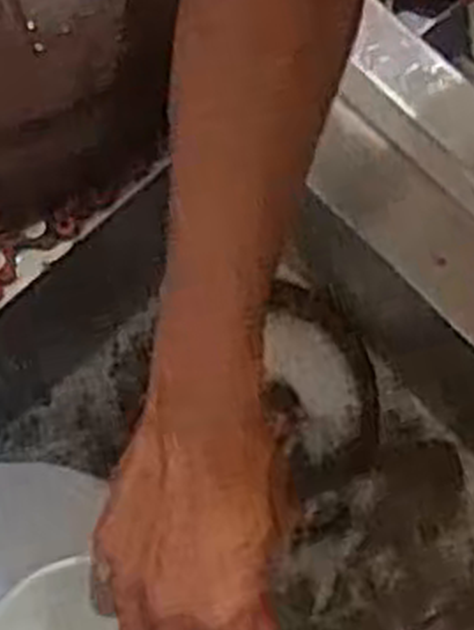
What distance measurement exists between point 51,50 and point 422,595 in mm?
423

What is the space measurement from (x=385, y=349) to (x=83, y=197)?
0.251 metres

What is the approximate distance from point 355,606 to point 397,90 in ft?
1.088

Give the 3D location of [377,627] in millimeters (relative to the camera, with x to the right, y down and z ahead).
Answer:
(87, 190, 732)

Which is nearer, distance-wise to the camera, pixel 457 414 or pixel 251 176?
pixel 251 176

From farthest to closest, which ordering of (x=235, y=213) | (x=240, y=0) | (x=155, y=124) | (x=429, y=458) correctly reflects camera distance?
(x=429, y=458) → (x=155, y=124) → (x=235, y=213) → (x=240, y=0)

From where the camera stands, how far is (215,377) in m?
0.471

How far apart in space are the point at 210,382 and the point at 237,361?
0.014 meters

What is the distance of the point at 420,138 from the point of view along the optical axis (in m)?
0.587

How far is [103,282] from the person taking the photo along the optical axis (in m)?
0.783

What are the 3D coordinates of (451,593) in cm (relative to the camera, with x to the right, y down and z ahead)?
(13.5, 17.2, 73.8)

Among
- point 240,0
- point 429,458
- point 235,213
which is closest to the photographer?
point 240,0

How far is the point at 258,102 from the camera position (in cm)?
42.2

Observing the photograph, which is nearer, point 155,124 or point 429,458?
point 155,124

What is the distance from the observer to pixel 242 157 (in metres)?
0.433

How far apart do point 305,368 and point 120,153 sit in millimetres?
266

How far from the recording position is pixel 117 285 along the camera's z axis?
78.5 cm

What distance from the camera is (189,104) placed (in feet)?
1.373

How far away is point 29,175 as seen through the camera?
558 millimetres

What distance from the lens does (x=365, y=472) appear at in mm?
747

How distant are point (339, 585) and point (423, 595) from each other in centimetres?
5.3

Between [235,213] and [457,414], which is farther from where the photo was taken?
[457,414]

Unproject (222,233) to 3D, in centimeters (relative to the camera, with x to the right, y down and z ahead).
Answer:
(-0.6, -3.3, 44.7)
